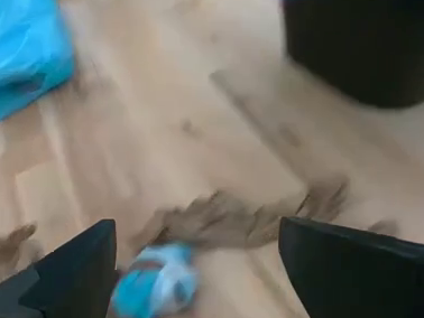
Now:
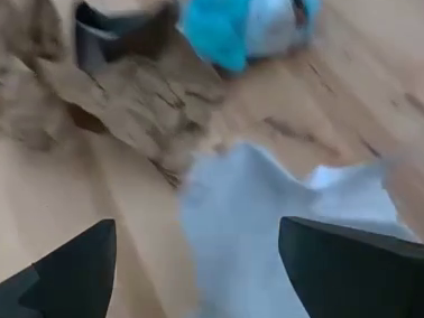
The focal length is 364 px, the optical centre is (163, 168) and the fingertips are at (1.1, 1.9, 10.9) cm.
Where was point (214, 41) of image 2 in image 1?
[131, 311]
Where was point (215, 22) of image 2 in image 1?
[131, 301]
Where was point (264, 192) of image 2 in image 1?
out of view
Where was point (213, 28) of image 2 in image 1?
[129, 304]
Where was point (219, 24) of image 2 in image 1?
[133, 302]
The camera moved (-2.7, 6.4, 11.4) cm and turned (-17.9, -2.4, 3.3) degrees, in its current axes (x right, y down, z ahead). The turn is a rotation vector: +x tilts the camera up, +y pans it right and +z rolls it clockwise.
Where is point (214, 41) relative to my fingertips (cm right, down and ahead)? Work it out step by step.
Match in image 1: (131, 311)
Lens distortion: small
With the camera's turn undone = (131, 311) rotated by (17.9, 2.4, -3.3) degrees = (153, 191)
Shift in y = 191 - 41 = 150 px
Pixels from centre = 191 - 168 = 23 px
Depth = (focal length × move down - pixels from centre × move ahead) / shift = (364 × 6.4 - 23 × 11.4) / 150 = (2329.6 - 262.2) / 150 = 2067.4 / 150 = 13.8 cm
Right of the camera = (x - centre x) × depth / focal length = (214 - 163) × 13.8 / 364 = 1.9 cm
Down from the camera = (y - centre y) × depth / focal length = (41 - 168) × 13.8 / 364 = -4.8 cm
From the fingertips = (right, down, depth) - fingertips = (1.9, -4.8, 13.8) - (1.1, 1.9, 10.9) = (0.8, -6.7, 2.9) cm
Between the fingers? no
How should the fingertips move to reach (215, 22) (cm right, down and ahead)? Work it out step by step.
Match in image 1: (131, 301)
Lens distortion: small
With the camera's turn undone = (131, 301) rotated by (17.9, 2.4, -3.3) degrees = (152, 183)
Shift in y = 183 - 22 = 161 px
Pixels from centre = 183 - 168 = 15 px
Depth = (focal length × move down - pixels from centre × move ahead) / shift = (364 × 6.4 - 15 × 11.4) / 161 = (2329.6 - 171) / 161 = 2158.6 / 161 = 13.4 cm
Right of the camera = (x - centre x) × depth / focal length = (215 - 163) × 13.4 / 364 = 1.9 cm
Down from the camera = (y - centre y) × depth / focal length = (22 - 168) × 13.4 / 364 = -5.4 cm
From the fingertips = (right, down, depth) - fingertips = (1.9, -5.4, 13.4) - (1.1, 1.9, 10.9) = (0.8, -7.3, 2.5) cm
Between the fingers? no
